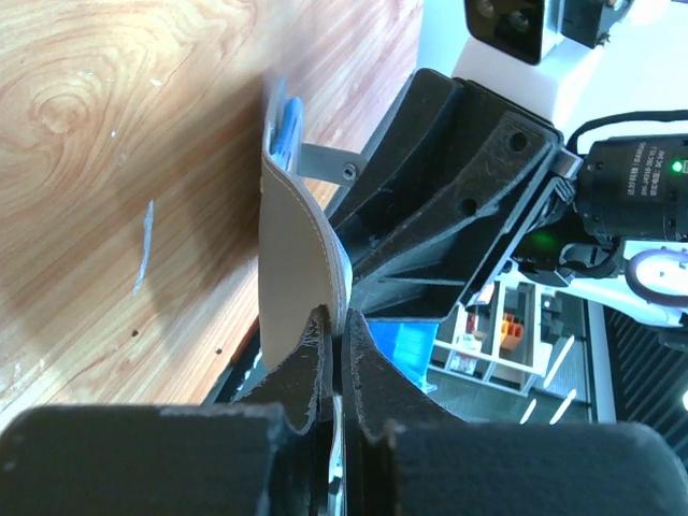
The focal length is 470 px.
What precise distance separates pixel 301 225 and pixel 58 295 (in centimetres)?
7.6

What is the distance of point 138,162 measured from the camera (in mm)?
152

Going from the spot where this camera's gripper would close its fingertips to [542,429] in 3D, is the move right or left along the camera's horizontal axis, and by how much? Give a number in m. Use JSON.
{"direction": "right", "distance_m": 0.016}

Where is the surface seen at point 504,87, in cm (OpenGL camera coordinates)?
(7.0, 7.4, -20.1)

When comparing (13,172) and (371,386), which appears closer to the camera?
(371,386)

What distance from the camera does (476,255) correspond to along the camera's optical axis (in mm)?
199

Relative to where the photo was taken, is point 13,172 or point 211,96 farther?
point 211,96

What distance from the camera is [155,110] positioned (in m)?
0.154

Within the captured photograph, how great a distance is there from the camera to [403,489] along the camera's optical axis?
0.031m

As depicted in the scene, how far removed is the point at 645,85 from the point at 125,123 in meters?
0.680

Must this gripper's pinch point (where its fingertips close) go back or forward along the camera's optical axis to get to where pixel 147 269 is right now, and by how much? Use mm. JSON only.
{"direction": "forward", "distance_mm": 21}

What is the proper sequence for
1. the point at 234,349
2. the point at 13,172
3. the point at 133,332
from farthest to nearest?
the point at 234,349 → the point at 133,332 → the point at 13,172

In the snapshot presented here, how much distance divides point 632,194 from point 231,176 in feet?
0.643

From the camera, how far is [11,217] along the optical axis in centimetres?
11.2

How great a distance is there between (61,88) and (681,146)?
0.845 ft

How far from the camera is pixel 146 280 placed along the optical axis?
0.171m

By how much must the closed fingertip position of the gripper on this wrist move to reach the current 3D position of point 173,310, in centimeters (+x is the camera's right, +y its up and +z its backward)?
(-7.0, -0.3, -4.5)

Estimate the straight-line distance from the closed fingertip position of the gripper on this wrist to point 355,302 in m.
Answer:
0.047

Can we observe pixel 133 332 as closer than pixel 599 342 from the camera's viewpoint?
Yes

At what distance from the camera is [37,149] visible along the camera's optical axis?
0.115 meters

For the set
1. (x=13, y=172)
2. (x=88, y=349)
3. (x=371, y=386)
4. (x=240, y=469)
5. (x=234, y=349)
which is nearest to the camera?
(x=240, y=469)

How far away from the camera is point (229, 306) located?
247 mm

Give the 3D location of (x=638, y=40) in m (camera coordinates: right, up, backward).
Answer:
(0.367, 0.272, -0.577)

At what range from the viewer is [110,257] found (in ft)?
0.491

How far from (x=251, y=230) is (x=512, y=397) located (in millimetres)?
5076

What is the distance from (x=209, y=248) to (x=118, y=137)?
0.078m

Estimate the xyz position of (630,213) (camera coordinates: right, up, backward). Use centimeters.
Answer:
(14.5, 2.3, -23.4)
